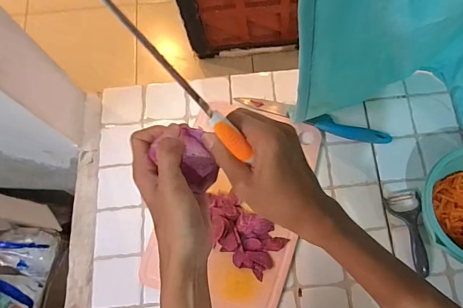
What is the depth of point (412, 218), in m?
0.542
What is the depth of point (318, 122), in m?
0.609
